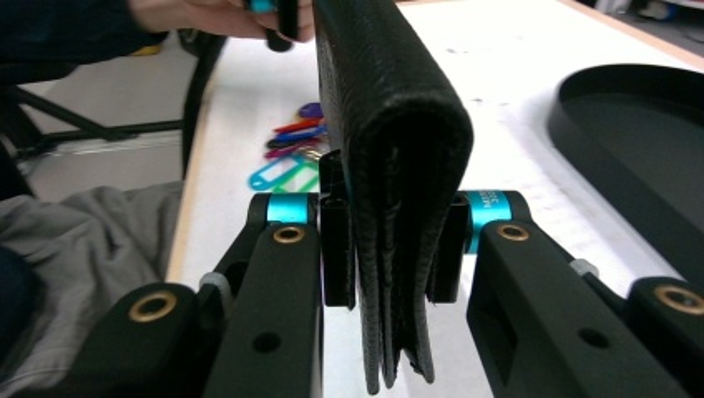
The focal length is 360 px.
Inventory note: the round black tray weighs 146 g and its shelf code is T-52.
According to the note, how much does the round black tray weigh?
146 g
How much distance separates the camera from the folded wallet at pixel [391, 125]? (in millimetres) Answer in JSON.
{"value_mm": 57}
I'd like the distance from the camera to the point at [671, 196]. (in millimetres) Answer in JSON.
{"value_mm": 245}
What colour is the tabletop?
The tabletop is white.
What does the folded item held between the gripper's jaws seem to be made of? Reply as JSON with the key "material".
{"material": "leather or imitation leather"}
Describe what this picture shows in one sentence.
A black gripper holds a folded black wallet above a white table, with a pile of colourful key tags behind it, a round black tray to the right and a person's hand at the upper left.
